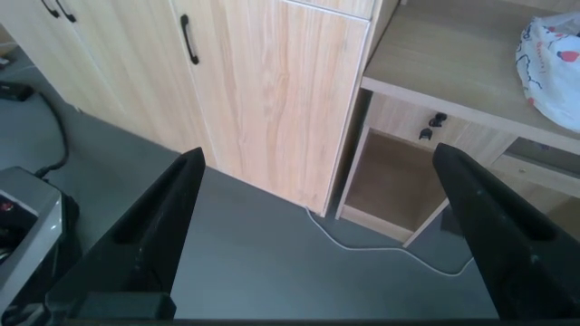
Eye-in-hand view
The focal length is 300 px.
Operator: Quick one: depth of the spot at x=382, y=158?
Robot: 114.1 cm, roughly.
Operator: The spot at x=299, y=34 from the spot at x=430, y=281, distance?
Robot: Estimated: 90.1 cm.
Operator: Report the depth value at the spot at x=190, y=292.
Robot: Estimated at 97.5 cm.
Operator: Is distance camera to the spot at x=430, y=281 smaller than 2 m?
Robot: yes
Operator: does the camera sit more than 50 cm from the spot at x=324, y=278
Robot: yes
